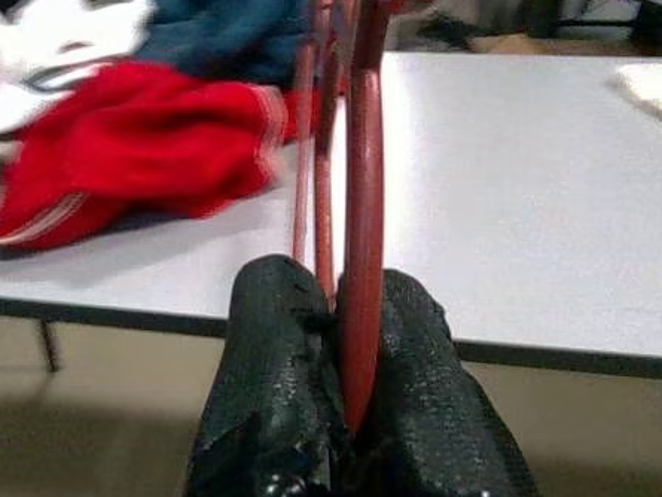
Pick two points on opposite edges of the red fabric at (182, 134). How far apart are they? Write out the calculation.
Physical span: about 21.9 cm
Opposite edges: (8, 171), (286, 113)
Span in the image = sqrt((286 - 8)^2 + (171 - 113)^2) = 284 px
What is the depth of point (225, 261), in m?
0.363
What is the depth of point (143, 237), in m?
0.386
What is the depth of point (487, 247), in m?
0.383
